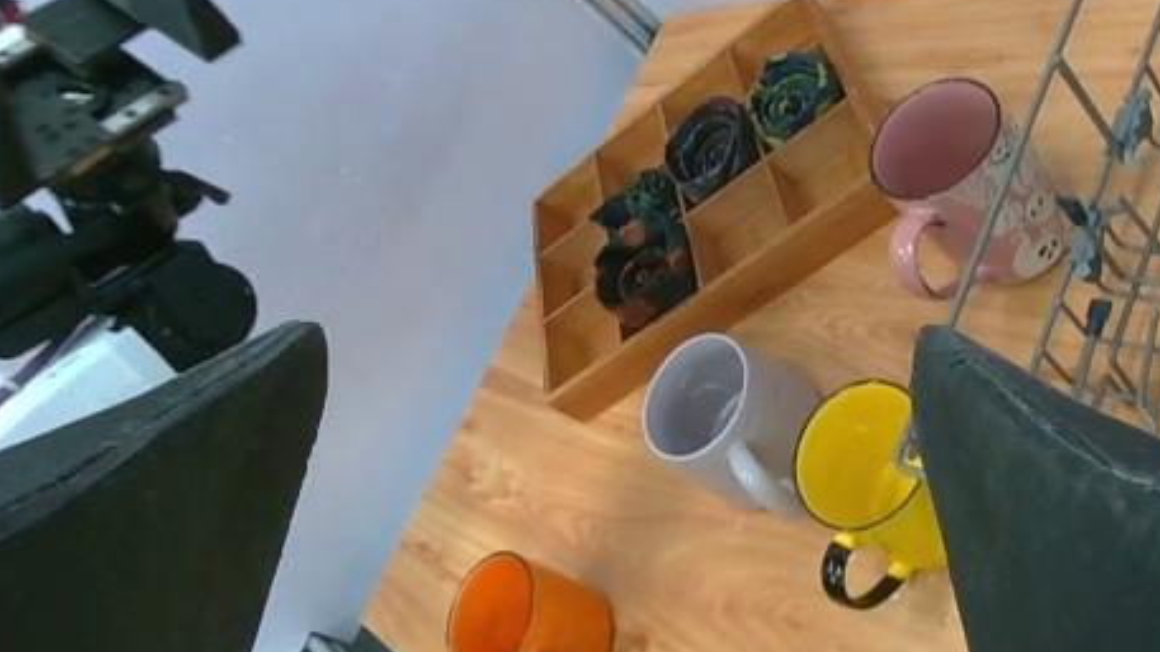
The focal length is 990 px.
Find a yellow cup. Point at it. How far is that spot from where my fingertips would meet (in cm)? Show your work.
Where the fingertips would meet: at (614, 349), depth ≈ 14.9 cm
Yellow cup: at (854, 485), depth ≈ 57.9 cm
Ahead = object depth - fingertip depth = 57.9 - 14.9 = 43.0 cm
Right of the fingertips ≈ 12.2 cm
Down from the fingertips ≈ 13.7 cm
Distance = √(ahead² + right² + down²) = √(43.0² + 12.2² + 13.7²) = 46.7 cm
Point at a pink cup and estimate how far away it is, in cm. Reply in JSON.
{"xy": [945, 148], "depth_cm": 59.6}
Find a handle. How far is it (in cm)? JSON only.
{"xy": [757, 480], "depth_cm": 60.3}
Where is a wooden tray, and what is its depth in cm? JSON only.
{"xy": [808, 201], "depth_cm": 80.1}
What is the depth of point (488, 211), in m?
1.047
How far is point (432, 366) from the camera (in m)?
1.017
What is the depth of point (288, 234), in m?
0.921
